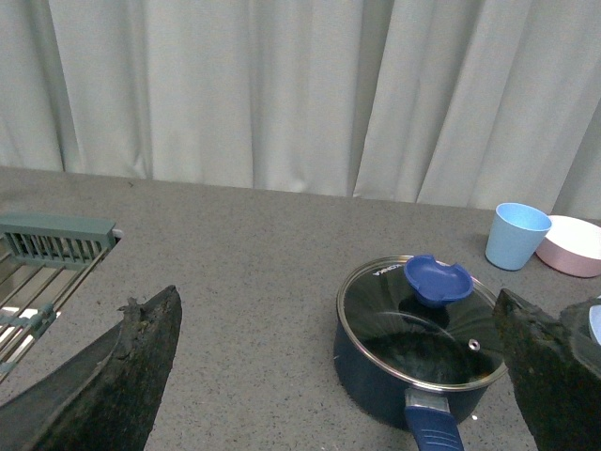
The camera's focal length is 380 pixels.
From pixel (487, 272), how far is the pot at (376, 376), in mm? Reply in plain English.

I'd say 338 mm.

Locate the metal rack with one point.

(47, 255)

